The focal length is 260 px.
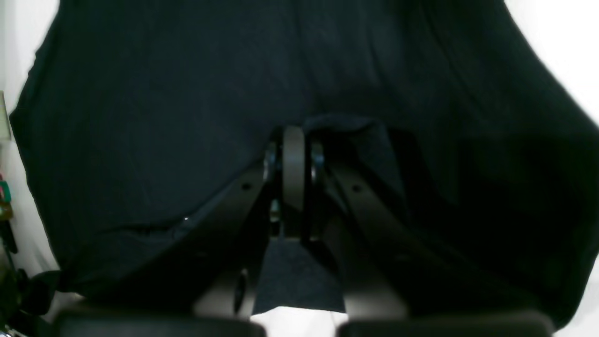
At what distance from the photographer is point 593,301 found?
4.00 inches
